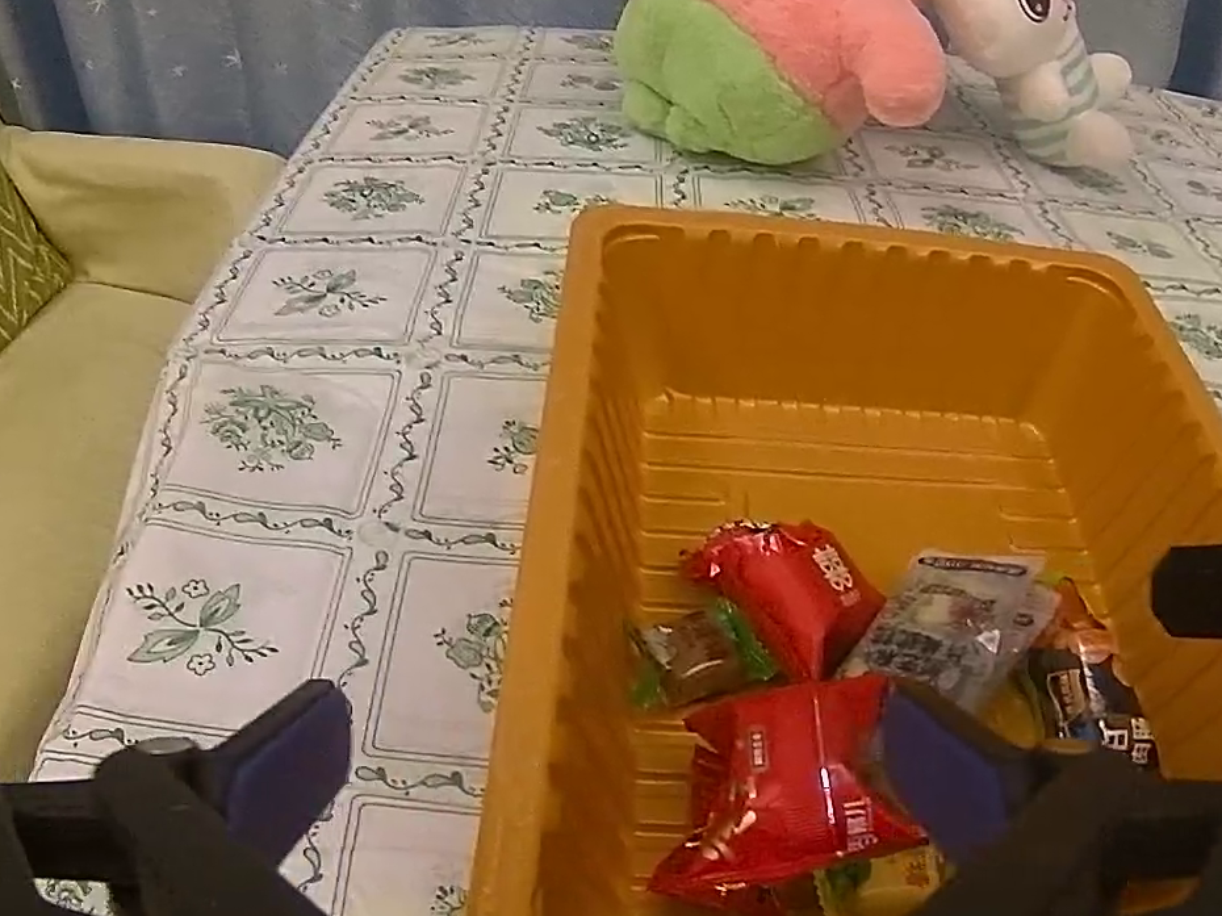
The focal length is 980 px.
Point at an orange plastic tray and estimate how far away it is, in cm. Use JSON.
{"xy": [911, 393], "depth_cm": 35.7}
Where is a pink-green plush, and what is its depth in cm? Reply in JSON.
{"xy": [773, 25], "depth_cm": 43.4}
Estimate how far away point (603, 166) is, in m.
0.496
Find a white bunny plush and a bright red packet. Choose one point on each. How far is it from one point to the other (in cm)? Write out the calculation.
White bunny plush: pixel (1007, 8), depth ≈ 45.4 cm
Bright red packet: pixel (794, 582), depth ≈ 25.5 cm
Gap in the image plane ≈ 31.5 cm
Depth gap = 45.4 − 25.5 = 19.9 cm
Total distance = √(gap in the image plane² + depth gap²) = √(31.5² + 19.9²) = 37.3 cm
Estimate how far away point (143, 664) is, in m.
0.263
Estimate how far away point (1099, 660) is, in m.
0.246
